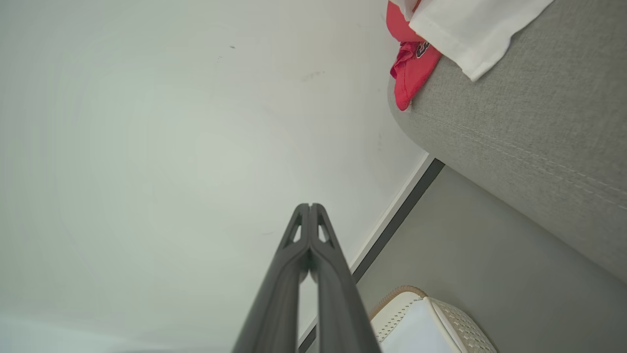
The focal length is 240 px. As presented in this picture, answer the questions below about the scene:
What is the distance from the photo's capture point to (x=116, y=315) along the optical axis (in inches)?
29.84

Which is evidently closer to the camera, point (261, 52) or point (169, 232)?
point (261, 52)

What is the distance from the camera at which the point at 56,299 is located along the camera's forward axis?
2.269 feet

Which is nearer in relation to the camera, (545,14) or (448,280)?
(545,14)

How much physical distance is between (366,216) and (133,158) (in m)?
0.61

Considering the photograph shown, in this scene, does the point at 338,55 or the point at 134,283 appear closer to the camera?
the point at 338,55

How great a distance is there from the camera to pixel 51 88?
17.47 inches

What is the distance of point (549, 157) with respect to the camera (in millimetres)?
157

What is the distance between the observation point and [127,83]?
465mm

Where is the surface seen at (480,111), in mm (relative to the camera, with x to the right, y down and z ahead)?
(154, -77, 210)

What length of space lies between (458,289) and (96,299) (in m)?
1.02

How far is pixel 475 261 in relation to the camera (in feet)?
1.65

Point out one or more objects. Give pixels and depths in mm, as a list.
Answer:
- seat (529, 122): 167 mm
- clothing (416, 59): 297 mm

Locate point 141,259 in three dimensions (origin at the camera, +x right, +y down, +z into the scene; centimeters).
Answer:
(-48.6, 18.1, 66.7)

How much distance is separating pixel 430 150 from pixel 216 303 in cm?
78.6

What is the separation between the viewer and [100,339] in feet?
2.63

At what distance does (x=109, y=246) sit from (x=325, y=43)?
29.61 inches

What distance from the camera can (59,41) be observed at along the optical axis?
41.1 centimetres
